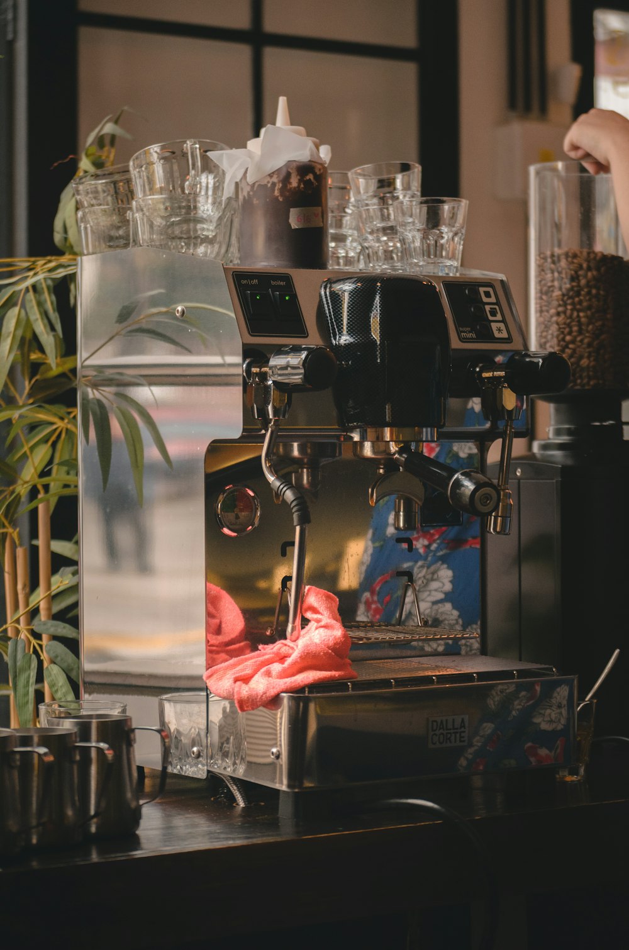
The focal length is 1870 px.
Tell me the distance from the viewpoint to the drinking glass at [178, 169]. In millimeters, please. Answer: 1594 mm.
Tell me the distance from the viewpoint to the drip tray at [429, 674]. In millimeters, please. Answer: 1497 mm.
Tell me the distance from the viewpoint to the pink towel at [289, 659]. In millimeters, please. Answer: 1459 mm.
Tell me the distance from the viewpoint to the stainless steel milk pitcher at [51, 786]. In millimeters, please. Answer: 1357 mm.
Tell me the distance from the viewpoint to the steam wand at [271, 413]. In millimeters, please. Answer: 1476 mm.
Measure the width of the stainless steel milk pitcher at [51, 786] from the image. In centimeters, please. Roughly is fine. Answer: 9 cm.
